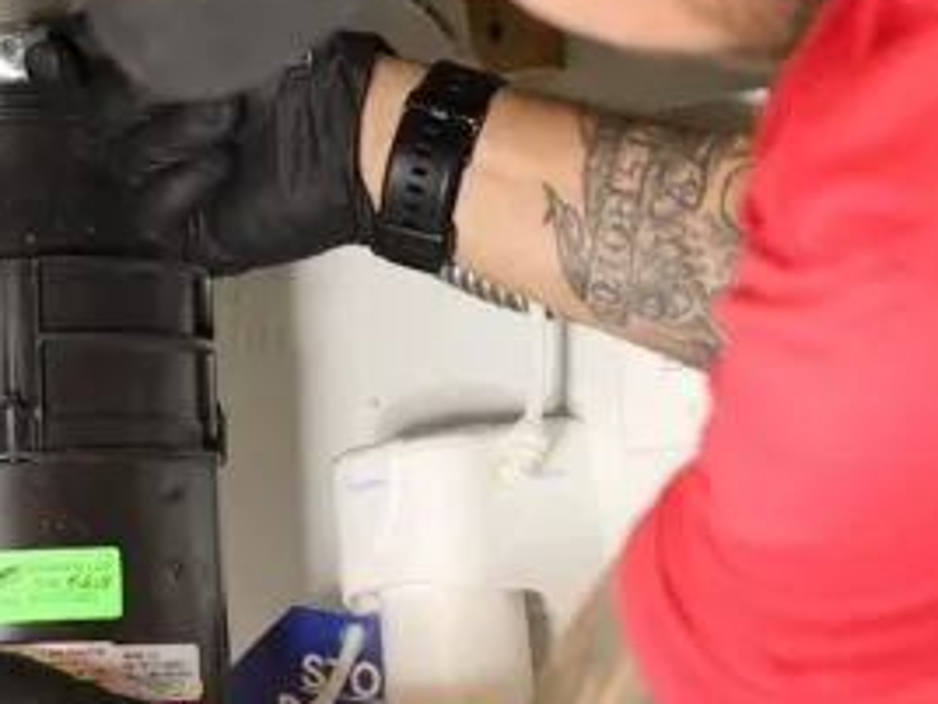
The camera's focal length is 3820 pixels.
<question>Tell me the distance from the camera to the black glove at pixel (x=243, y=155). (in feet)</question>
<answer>Close to 5 feet.</answer>
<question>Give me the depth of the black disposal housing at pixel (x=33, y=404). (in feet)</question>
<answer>I'd estimate 5 feet.</answer>
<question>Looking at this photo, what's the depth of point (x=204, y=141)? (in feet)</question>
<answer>Roughly 5 feet from the viewpoint.</answer>
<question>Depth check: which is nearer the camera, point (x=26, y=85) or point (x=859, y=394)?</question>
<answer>Should be point (x=859, y=394).</answer>
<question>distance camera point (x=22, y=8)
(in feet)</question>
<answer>Depth: 5 feet.</answer>
